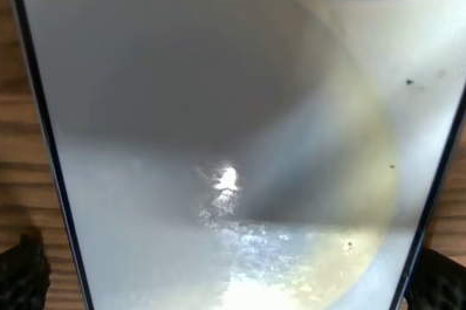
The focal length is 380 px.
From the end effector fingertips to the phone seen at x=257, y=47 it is 5.8 cm.
